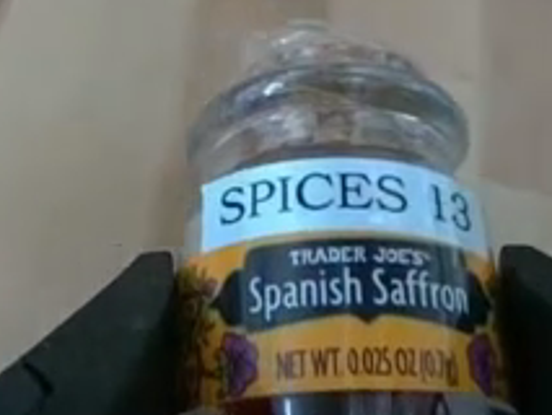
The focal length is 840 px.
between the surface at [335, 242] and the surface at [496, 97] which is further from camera The surface at [496, 97].
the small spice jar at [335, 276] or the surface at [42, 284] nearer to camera The small spice jar at [335, 276] is closer to the camera.
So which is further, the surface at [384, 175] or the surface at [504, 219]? Farther: the surface at [504, 219]
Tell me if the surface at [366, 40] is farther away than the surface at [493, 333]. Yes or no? yes
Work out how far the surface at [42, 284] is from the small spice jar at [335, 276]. Just about 0.047m.
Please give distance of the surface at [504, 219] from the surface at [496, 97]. About 0.023m.
